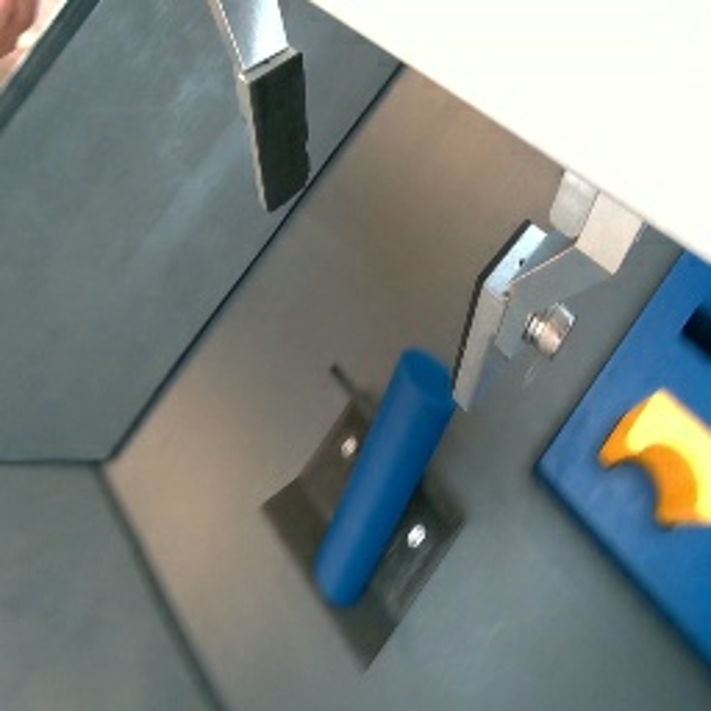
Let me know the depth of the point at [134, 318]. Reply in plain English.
Approximately 41.3 cm.
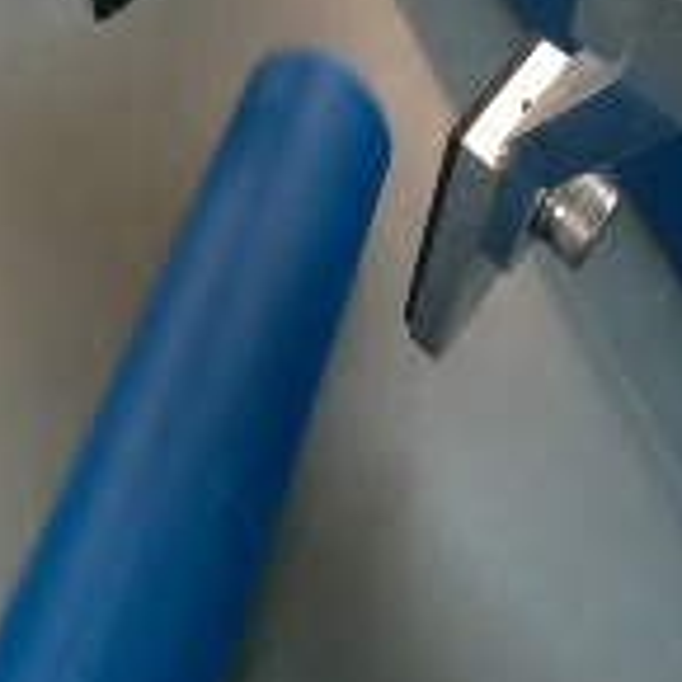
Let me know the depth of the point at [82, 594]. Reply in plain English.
Approximately 11.8 cm.
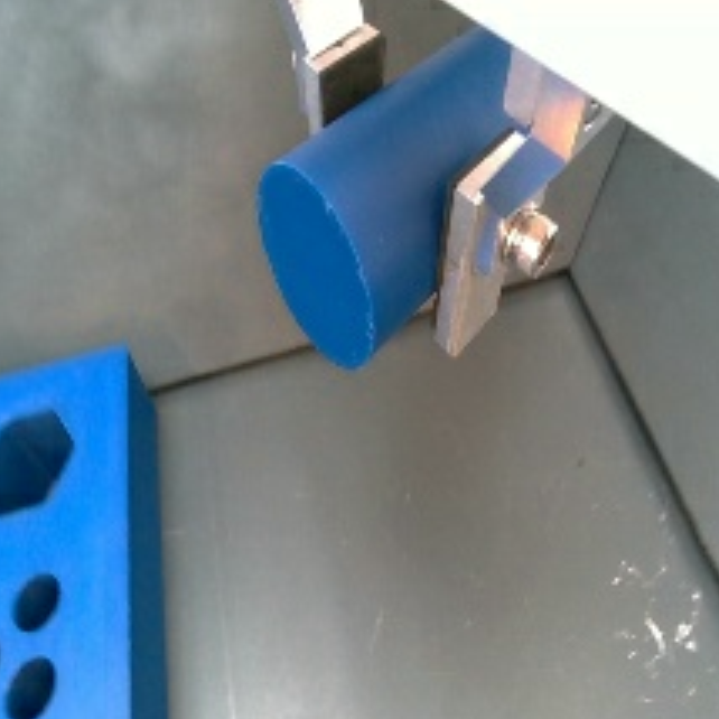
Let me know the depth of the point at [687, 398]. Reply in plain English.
Approximately 29.1 cm.
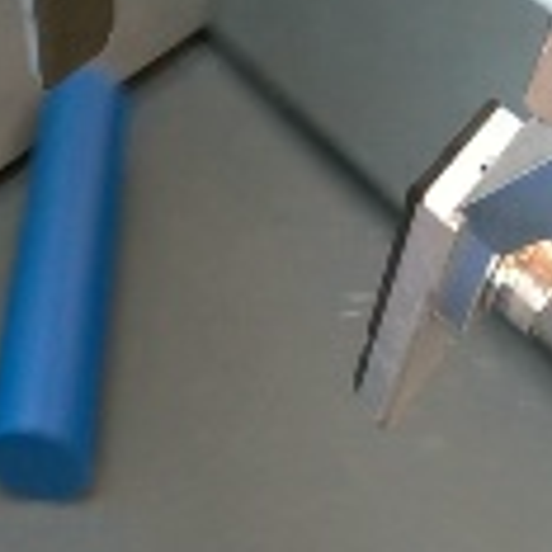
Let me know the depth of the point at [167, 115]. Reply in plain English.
Approximately 38.8 cm.
